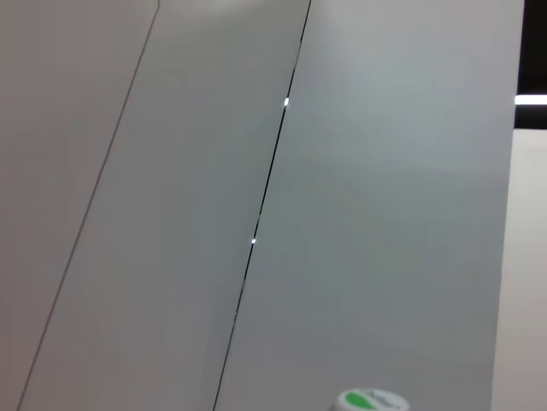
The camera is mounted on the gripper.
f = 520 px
How much farther away does point x=414, y=44 sit than point x=164, y=26?
A: 206.6 centimetres
B: 35.9 centimetres
C: 115.3 centimetres
D: 64.3 centimetres
B
How much farther away does point x=290, y=64 sit than point x=197, y=42?
A: 33.1 centimetres
B: 12.2 centimetres
C: 20.1 centimetres
D: 54.4 centimetres
A
How much farther away does point x=480, y=74 sit than point x=341, y=352?
A: 20.9 centimetres
B: 12.4 centimetres
C: 7.3 centimetres
B
How far away from the viewer does point x=340, y=69 sit?
A: 170.7 centimetres
B: 61.8 centimetres
C: 102.7 centimetres
C
How far is point x=340, y=69 to point x=414, y=44?
A: 14.4 centimetres
B: 21.3 centimetres
A
Next, the distance between point x=341, y=352 and point x=480, y=74.
A: 24.6 centimetres
B: 54.1 centimetres
B
